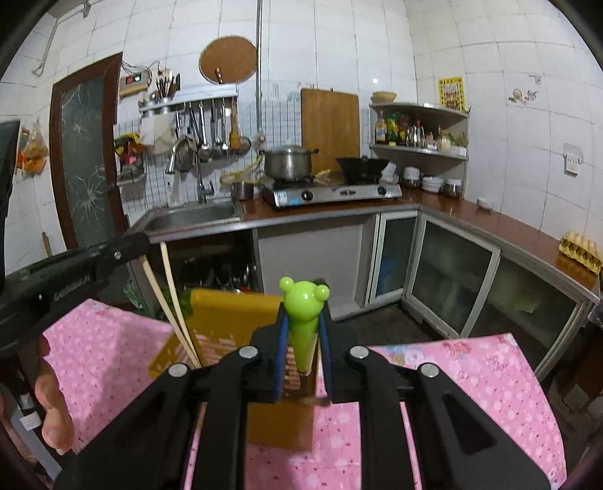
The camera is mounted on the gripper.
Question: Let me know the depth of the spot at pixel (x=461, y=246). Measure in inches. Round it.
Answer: 37 in

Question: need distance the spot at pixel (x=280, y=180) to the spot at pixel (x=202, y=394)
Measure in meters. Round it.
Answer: 1.11 m

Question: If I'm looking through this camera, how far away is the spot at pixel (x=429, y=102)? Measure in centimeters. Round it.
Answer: 140 cm

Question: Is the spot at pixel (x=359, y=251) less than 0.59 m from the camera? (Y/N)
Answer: N

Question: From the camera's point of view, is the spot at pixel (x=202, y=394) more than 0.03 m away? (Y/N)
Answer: Y

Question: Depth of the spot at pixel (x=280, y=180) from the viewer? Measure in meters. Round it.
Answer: 1.11 m

